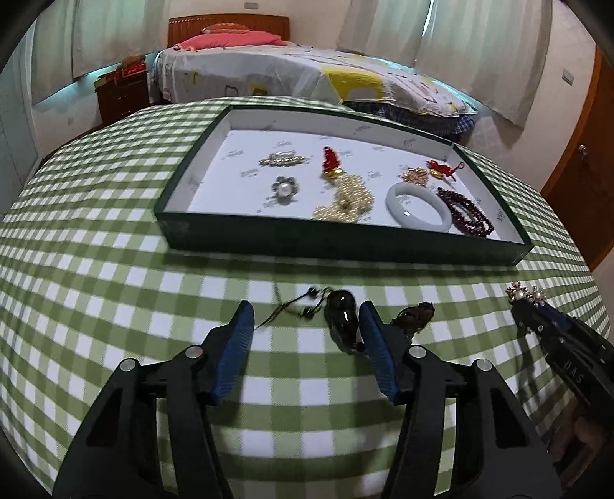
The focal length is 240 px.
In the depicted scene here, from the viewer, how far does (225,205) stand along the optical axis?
176 millimetres

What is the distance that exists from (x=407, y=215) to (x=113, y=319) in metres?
0.23

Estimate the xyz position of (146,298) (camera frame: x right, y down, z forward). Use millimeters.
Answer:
(-99, 31, 119)

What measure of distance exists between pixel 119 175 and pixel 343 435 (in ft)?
0.99

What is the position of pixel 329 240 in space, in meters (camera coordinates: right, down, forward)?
(0.013, -0.004, 0.141)

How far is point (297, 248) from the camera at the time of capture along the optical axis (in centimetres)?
14.8

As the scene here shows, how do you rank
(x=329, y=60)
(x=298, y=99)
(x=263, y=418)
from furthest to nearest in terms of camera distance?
(x=329, y=60), (x=298, y=99), (x=263, y=418)

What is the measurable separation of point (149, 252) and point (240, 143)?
0.17 meters

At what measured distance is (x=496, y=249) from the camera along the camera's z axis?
15.5cm

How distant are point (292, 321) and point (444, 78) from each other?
1.83 m

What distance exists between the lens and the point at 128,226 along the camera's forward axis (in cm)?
15.1

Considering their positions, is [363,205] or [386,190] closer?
[363,205]

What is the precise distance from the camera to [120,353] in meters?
0.09

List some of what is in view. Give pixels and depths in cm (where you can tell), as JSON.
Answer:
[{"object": "white bangle", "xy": [418, 202]}, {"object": "wooden door", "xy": [576, 180]}, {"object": "black cord", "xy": [342, 319]}, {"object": "green tray", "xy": [345, 242], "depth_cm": 14.3}, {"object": "pearl strand", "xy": [347, 200]}]

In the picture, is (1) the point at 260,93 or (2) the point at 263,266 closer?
(2) the point at 263,266

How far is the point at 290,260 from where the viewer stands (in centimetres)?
15.3

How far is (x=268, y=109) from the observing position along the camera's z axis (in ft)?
0.85

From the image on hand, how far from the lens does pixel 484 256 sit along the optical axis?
0.538 ft
